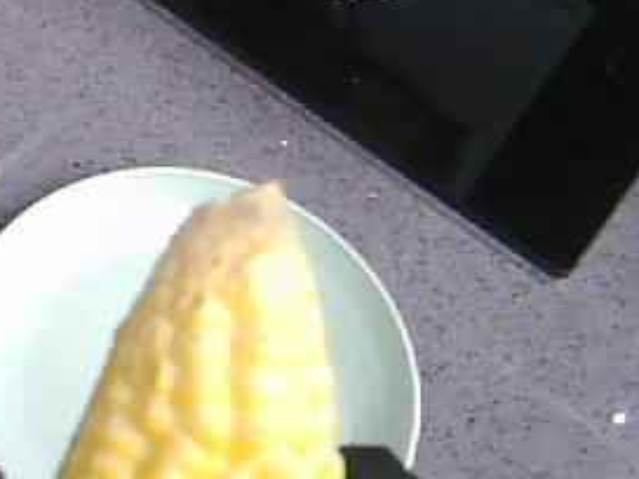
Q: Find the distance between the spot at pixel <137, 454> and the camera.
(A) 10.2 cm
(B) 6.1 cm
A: A
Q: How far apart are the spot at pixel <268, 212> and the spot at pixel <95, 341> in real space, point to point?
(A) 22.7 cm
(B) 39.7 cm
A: B
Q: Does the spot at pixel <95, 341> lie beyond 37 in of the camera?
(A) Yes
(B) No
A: B
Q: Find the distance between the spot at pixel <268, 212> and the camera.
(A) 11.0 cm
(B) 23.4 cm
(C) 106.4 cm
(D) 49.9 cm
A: A
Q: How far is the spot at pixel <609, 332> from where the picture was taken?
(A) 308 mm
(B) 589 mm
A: B
